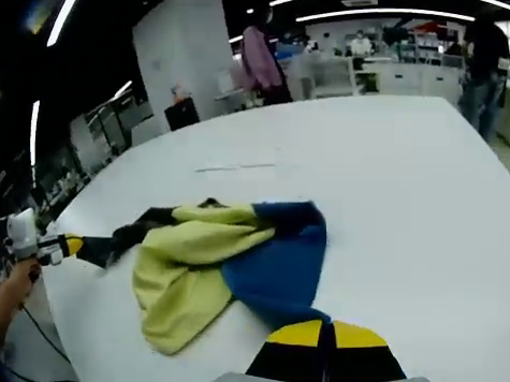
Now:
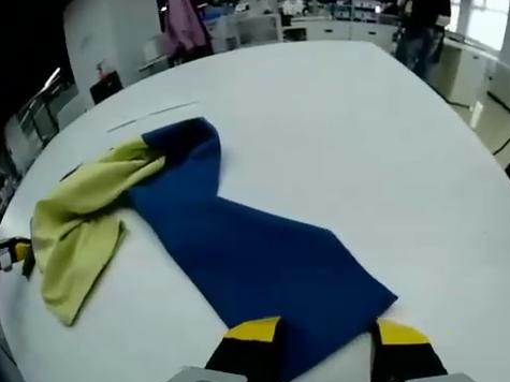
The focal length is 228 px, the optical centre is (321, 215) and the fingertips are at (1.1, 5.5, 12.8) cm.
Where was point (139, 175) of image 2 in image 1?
[249, 242]
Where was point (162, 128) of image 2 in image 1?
[273, 203]
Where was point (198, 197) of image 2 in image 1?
[304, 278]
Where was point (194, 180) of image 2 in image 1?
[301, 260]
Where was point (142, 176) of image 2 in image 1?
[252, 244]
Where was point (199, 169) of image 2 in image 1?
[306, 249]
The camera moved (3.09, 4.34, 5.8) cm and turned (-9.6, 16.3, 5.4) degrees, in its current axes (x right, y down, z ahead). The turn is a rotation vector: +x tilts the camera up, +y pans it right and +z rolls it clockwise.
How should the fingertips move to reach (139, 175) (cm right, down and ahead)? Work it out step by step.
Match in image 1: (249, 242)
Lens distortion: too large to triangulate
Depth by eye ≈ 18.6 cm
Right of the camera ≈ -19.7 cm
Down from the camera ≈ -4.3 cm
Offset = (right, down, depth) − fingertips = (-19.7, -4.3, 18.6) − (1.1, 5.5, 12.8) = (-20.8, -9.8, 5.8) cm
Would closing now pinch that exact spot? no
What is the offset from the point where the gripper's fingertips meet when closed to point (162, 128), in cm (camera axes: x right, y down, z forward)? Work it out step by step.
Match in image 1: (273, 203)
Lens distortion: too large to triangulate
Depth by eye ≈ 18.9 cm
Right of the camera ≈ -17.1 cm
Down from the camera ≈ -9.4 cm
Offset = (right, down, depth) − fingertips = (-17.1, -9.4, 18.9) − (1.1, 5.5, 12.8) = (-18.2, -14.9, 6.1) cm
Would closing now pinch that exact spot? no
